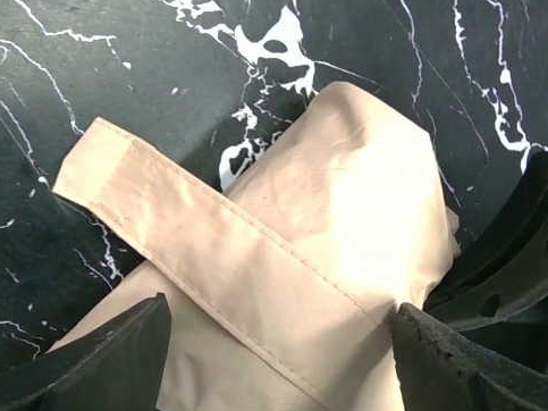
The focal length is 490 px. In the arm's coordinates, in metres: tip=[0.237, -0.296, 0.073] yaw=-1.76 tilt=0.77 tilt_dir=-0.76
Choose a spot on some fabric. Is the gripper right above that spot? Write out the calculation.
Fabric: at (288, 260)
Going straight down, the gripper lands at: (277, 303)
Error right in the picture ≈ 0.000 m
Error up in the picture ≈ 0.015 m
Picture right, in the arm's axes = (cos(yaw), sin(yaw)) = (cos(-1.76), sin(-1.76)) = (-0.188, -0.982)
Picture up, in the arm's axes = (-sin(yaw), cos(yaw)) = (0.982, -0.188)
Move = error right * picture right + error up * picture up = 0.000 * (-0.188, -0.982) + 0.015 * (0.982, -0.188) = (0.015, -0.003) m
New position = tip + move = (0.237, -0.296) + (0.015, -0.003) = (0.252, -0.299) m
Length of the move = sqrt(0.015^2 + (-0.003)^2) = 0.015 m
Lined up (within 0.02 m)? 0.015 < 0.02, so yes
